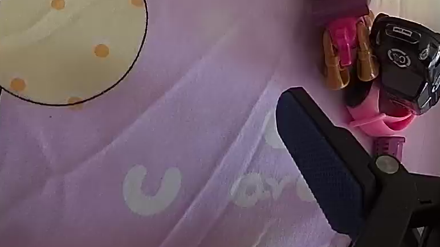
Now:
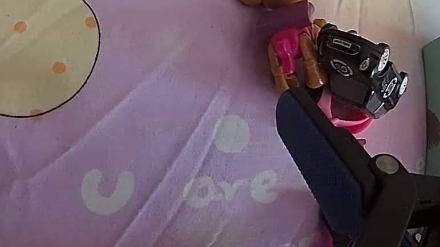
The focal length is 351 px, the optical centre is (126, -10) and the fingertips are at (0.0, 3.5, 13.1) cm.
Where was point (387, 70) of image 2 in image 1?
out of view
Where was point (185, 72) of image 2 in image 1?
[236, 59]
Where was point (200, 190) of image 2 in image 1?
[248, 188]
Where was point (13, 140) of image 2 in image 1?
[48, 131]
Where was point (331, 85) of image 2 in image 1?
[383, 78]
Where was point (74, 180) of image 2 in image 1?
[115, 177]
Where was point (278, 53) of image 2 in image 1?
[336, 42]
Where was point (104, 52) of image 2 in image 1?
[151, 34]
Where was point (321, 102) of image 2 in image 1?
[368, 96]
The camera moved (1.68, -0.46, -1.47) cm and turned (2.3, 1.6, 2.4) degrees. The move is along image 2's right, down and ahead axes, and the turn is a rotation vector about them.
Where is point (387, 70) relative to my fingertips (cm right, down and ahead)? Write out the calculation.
In image 1: out of view, so can't triangulate
Depth ≈ 11.5 cm
Right of the camera ≈ 11.0 cm
Down from the camera ≈ 3.4 cm
Offset = (right, down, depth) − fingertips = (11.0, 3.4, 11.5) − (0.0, 3.5, 13.1) = (11.0, -0.1, -1.6) cm
Would the fingertips close on that exact spot? no
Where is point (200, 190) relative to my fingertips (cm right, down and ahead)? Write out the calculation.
In image 1: (248, 188)
Lens distortion: too large to triangulate
Depth ≈ 13.0 cm
Right of the camera ≈ 3.2 cm
Down from the camera ≈ 8.5 cm
Offset = (right, down, depth) − fingertips = (3.2, 8.5, 13.0) − (0.0, 3.5, 13.1) = (3.2, 5.0, -0.1) cm
Would the fingertips close on that exact spot? no
